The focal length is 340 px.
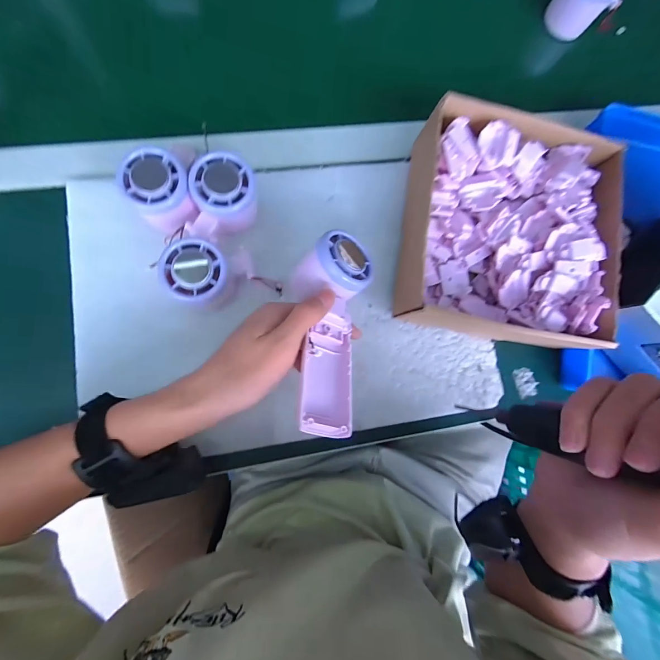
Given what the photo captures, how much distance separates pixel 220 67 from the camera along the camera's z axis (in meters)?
0.711

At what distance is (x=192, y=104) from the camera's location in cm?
73.3

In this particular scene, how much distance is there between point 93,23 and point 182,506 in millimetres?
814

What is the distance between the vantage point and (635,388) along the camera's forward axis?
0.525ft

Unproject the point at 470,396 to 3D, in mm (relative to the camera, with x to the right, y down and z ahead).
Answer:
(147, 69, 357)

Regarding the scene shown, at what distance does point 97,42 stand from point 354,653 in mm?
927

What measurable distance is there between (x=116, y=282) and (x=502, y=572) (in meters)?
0.466

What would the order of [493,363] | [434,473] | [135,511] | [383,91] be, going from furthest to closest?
[383,91] → [434,473] → [135,511] → [493,363]

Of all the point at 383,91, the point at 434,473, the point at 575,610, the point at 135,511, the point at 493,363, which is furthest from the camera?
the point at 383,91

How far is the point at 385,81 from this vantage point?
55.5 centimetres

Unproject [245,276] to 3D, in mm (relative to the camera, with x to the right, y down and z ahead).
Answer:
(-77, -49, 312)

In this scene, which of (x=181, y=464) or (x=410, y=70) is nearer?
(x=181, y=464)

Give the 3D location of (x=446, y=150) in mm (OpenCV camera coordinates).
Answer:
(106, -164, 312)

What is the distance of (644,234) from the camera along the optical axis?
0.421 metres

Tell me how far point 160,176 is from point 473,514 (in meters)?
0.362

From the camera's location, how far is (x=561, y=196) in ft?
1.077

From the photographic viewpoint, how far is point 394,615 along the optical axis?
0.267 m

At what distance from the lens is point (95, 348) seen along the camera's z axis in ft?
1.088

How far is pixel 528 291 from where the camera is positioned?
0.336 meters

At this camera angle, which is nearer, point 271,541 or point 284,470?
point 271,541

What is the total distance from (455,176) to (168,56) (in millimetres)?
676

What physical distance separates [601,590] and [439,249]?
285 mm

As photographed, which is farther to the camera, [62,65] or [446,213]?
[62,65]
